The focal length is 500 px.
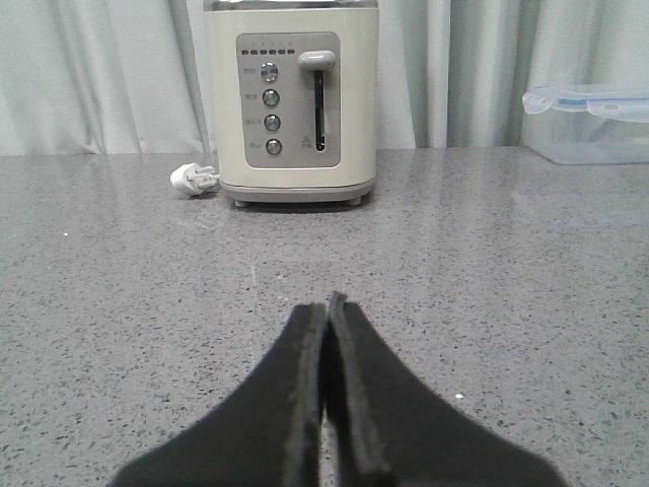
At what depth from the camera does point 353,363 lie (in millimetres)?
89

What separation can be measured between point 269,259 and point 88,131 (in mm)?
460

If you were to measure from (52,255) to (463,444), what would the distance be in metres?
0.394

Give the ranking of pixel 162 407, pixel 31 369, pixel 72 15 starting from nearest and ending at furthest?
pixel 162 407 < pixel 31 369 < pixel 72 15

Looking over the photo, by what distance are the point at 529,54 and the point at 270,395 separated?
0.700 meters

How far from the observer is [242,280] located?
1.113ft

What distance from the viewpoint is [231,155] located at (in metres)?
0.439

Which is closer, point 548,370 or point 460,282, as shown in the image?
point 548,370

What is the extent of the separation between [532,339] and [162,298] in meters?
0.221

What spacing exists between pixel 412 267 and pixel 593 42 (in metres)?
0.513

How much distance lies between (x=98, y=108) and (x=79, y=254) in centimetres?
36.3

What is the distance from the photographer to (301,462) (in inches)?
2.49

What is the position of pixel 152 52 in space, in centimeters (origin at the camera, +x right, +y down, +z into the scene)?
(-22.3, -21.8, 64.8)

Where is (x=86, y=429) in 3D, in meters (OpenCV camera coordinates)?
(-0.103, 0.090, 0.217)

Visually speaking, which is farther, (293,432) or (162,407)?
(162,407)

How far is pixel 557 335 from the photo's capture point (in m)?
0.272

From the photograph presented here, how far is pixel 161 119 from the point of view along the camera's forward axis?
680 millimetres

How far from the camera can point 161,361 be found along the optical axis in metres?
0.259

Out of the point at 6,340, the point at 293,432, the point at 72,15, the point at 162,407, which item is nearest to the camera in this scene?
the point at 293,432

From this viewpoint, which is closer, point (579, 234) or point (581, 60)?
point (579, 234)

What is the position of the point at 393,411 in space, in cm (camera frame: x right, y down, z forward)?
(1.0, 2.8, 7.2)

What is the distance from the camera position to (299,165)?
433 millimetres

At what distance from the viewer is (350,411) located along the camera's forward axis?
7.6cm
